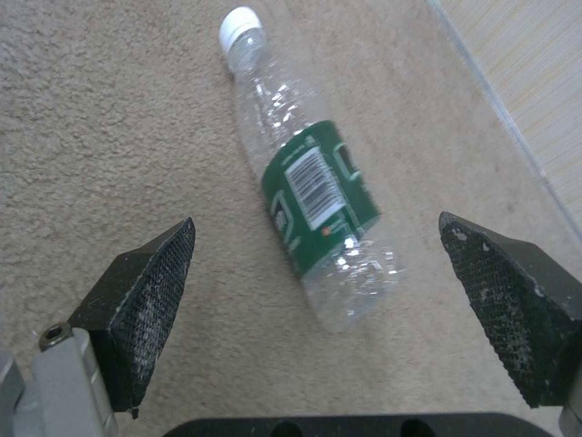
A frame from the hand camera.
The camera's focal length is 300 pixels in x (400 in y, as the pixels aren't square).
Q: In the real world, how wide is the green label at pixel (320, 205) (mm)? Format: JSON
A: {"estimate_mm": 57}
